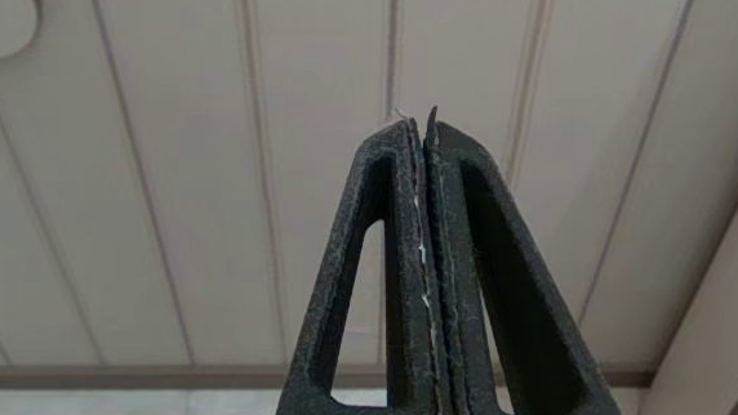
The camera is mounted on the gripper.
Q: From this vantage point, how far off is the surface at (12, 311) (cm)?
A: 102.7 centimeters
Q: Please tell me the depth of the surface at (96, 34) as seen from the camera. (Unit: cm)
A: 71.6 centimeters
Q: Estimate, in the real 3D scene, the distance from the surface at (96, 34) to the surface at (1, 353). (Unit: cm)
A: 57.6 centimeters
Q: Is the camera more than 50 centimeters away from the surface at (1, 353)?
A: Yes
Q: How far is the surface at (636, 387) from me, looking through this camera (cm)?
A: 118.5 centimeters
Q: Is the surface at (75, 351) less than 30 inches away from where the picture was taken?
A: No
